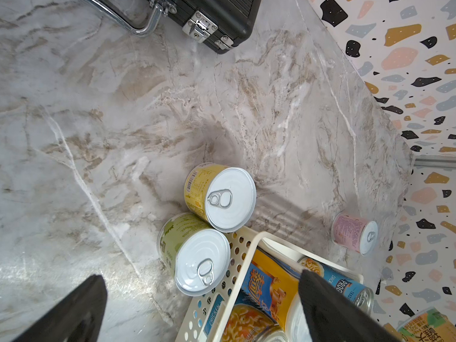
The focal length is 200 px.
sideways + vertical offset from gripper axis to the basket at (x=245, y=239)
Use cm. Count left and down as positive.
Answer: -5.5, 10.3
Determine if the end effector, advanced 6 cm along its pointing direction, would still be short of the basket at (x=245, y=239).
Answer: Yes
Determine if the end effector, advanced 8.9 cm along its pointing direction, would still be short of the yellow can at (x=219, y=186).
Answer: Yes
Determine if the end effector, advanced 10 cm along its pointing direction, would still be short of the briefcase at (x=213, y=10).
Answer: Yes
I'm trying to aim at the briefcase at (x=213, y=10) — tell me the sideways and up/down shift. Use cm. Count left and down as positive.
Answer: -1.1, -13.0
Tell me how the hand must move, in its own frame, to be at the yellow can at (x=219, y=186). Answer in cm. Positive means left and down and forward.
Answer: -1.9, 3.4, 13.8
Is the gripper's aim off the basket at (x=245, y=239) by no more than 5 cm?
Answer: No
